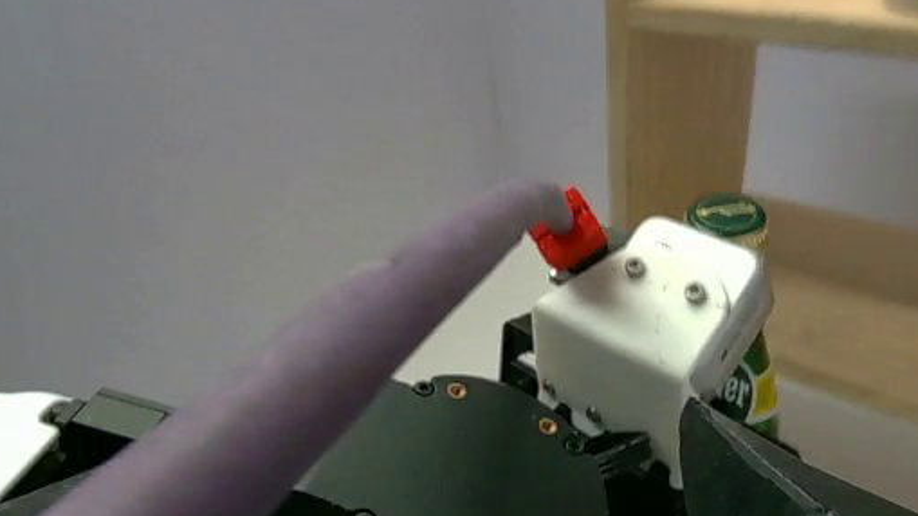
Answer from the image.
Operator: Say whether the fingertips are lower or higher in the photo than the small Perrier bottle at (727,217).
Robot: Lower
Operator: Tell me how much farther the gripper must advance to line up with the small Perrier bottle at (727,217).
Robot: 10.3 cm
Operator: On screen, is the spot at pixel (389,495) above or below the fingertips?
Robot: Below
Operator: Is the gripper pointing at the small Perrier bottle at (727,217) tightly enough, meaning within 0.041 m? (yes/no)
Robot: No
